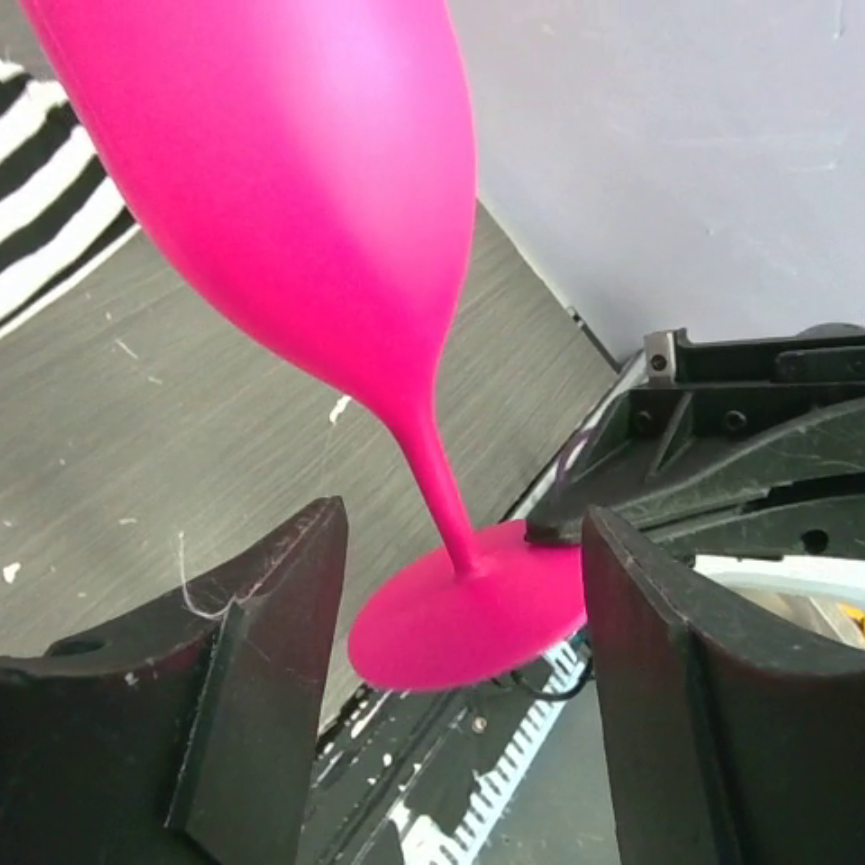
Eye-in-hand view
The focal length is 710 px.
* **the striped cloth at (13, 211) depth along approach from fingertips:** 303 mm
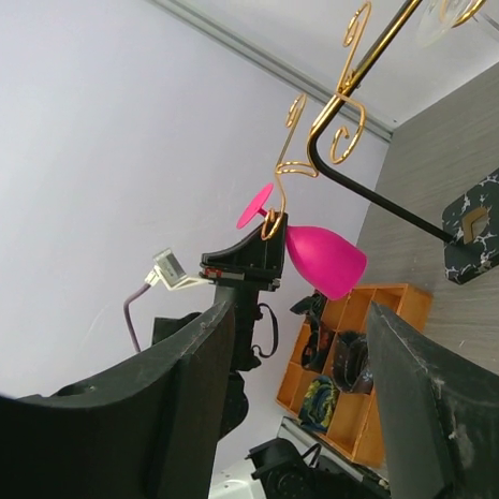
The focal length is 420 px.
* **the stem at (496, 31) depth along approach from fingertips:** 220 mm
